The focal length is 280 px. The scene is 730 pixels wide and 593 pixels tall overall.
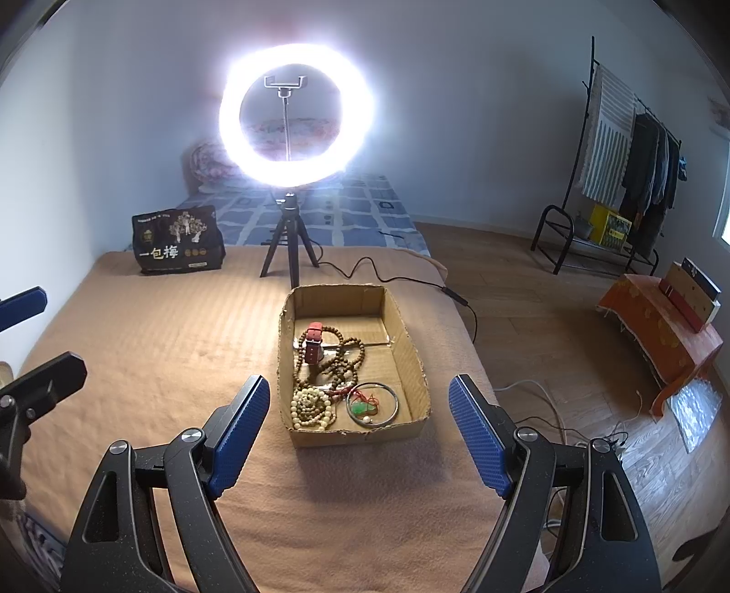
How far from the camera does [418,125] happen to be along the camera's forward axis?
142.3cm

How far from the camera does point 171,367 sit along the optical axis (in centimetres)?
37.1

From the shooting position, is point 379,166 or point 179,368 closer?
point 179,368

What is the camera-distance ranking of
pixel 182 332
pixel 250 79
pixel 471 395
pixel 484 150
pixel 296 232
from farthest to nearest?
pixel 484 150, pixel 296 232, pixel 182 332, pixel 250 79, pixel 471 395

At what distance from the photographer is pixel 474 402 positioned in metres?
0.093

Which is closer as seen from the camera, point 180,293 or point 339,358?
point 339,358

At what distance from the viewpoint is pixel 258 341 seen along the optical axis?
0.439 m

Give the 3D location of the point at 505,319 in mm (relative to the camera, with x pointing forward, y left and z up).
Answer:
(1072, -619, -69)

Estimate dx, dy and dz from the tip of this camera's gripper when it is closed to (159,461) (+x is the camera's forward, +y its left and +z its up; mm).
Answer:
(-71, 61, -11)

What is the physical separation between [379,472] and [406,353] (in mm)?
169

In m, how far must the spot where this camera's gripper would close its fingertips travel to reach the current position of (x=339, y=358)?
0.289

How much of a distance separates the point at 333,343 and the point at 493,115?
1774 millimetres

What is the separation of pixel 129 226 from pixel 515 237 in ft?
7.603

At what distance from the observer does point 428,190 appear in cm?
169.3

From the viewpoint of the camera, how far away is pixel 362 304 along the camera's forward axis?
0.496 metres

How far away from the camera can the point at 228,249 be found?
67.6cm

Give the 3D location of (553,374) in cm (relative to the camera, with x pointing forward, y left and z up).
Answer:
(83.4, -71.9, -26.4)

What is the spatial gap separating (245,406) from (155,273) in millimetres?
683

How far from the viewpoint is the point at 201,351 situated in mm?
408

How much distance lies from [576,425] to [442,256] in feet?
3.535

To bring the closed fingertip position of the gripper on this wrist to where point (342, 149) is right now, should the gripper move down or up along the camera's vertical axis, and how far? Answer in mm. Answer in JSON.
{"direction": "up", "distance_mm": 286}

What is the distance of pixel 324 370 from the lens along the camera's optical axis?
0.404 meters

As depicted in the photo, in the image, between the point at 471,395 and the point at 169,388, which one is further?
the point at 169,388

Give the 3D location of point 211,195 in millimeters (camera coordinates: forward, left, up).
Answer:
(1086, 676, 490)

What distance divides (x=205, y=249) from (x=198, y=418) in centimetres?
40.0

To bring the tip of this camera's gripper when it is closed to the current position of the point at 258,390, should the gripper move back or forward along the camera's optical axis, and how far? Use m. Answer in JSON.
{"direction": "back", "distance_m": 0.030}

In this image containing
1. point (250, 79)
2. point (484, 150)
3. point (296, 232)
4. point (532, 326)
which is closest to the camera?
point (250, 79)
